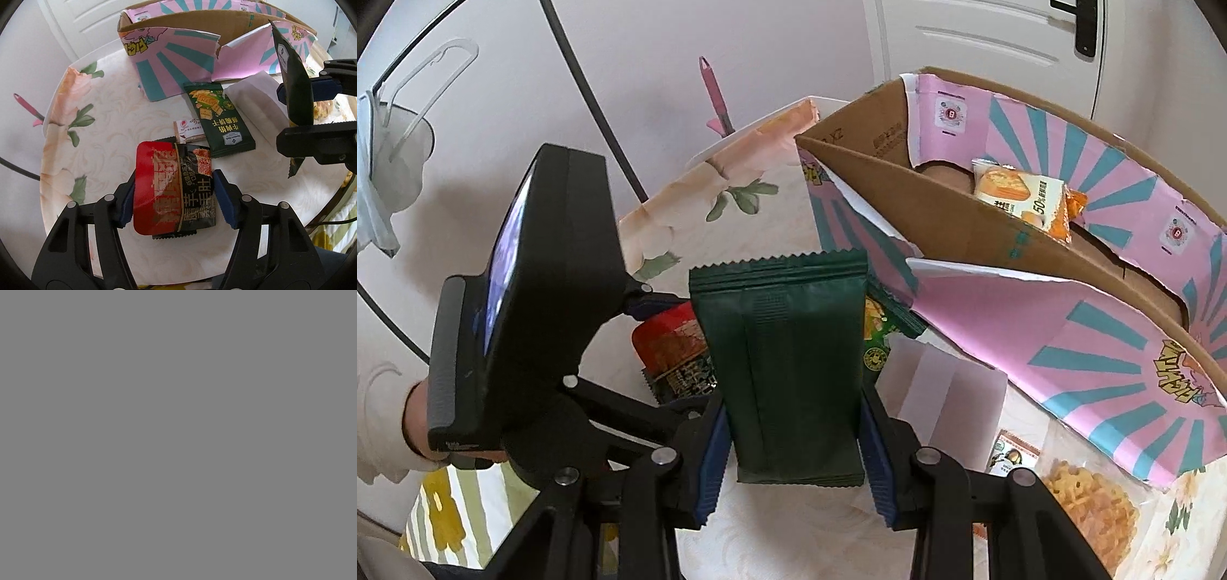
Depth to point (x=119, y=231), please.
Around 10.6 cm.

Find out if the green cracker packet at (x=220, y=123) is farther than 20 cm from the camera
no

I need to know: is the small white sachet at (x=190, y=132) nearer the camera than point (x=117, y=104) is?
yes

